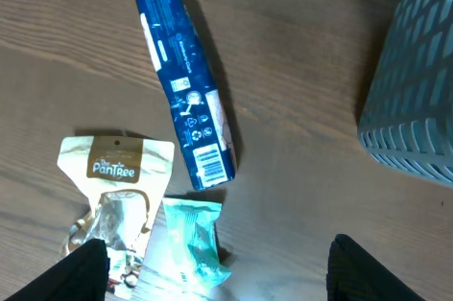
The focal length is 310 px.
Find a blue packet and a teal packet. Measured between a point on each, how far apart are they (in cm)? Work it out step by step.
Blue packet: pixel (183, 70), depth ≈ 38.0 cm
Teal packet: pixel (192, 216), depth ≈ 40.4 cm
Offset across the image ≈ 18.3 cm
Depth offset = 40.4 − 38.0 = 2.4 cm
Straight-line distance = √(offset across the image² + depth offset²) = √(18.3² + 2.4²) = 18.5 cm
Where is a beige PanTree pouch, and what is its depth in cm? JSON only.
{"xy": [117, 168], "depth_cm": 41.6}
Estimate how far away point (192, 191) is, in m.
0.444
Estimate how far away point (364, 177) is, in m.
0.417
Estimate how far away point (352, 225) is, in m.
0.417
